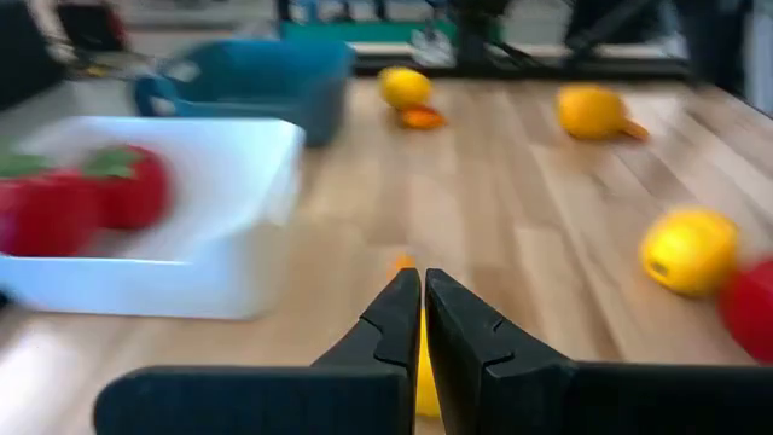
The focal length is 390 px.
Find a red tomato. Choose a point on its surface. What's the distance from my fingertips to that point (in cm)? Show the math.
Where the fingertips would meet: pixel (425, 289), depth ≈ 11.0 cm
Red tomato: pixel (50, 212), depth ≈ 23.3 cm
Forward = object depth - fingertip depth = 23.3 - 11.0 = 12.3 cm
Right of the fingertips ≈ -21.4 cm
Down from the fingertips ≈ -2.4 cm
Distance = sqrt(forward^2 + right^2 + down^2) = sqrt(12.3^2 + (-21.4)^2 + (-2.4)^2) = 24.8 cm
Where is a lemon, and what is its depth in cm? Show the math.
Pixel: (404, 83)
Edge pixels: (380, 91), (429, 81)
Size in pixels = sqrt((429 - 380)^2 + (91 - 81)^2) = 50 px
Physical size ≈ 6.2 cm
Distance = focal length * physical size / size in pixels = 390 * 6.2 / 50 = 48.4 cm
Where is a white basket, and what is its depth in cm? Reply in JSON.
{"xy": [191, 267], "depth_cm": 22.2}
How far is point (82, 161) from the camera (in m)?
0.292
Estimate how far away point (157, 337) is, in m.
0.249
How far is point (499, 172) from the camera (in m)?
0.398
